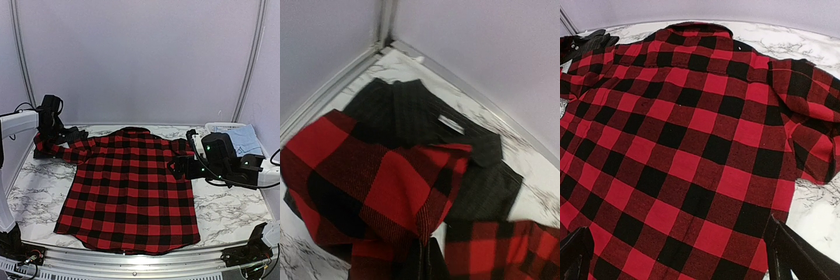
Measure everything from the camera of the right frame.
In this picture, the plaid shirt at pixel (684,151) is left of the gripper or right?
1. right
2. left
1

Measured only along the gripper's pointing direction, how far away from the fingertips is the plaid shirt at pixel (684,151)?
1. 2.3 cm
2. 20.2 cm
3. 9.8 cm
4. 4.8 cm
2

